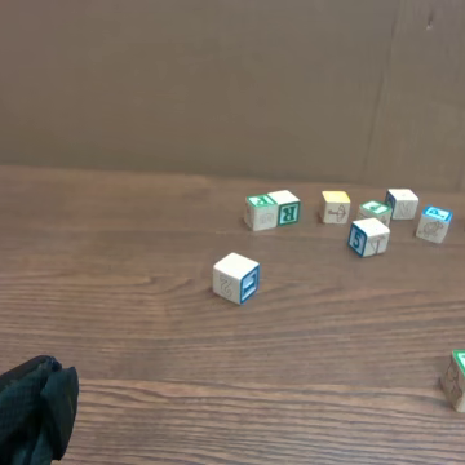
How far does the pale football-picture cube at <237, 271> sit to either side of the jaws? left: 1.1 inches
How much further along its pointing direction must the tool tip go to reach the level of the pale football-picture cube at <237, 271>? 9.5 inches
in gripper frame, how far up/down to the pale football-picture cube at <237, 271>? down: 4.7 inches
